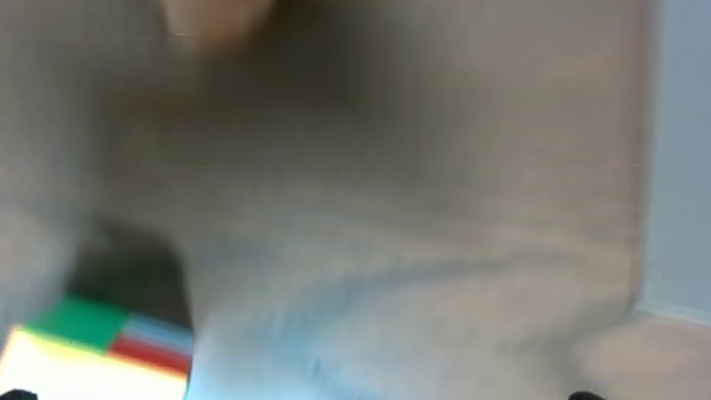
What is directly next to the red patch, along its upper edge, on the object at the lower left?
A pale blue patch
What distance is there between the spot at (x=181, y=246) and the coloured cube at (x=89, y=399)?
6 cm
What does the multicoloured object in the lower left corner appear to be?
A puzzle cube or coloured block
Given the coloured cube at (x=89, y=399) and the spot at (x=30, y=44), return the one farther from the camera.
the spot at (x=30, y=44)
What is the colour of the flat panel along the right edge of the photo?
The panel is a greyish blue.
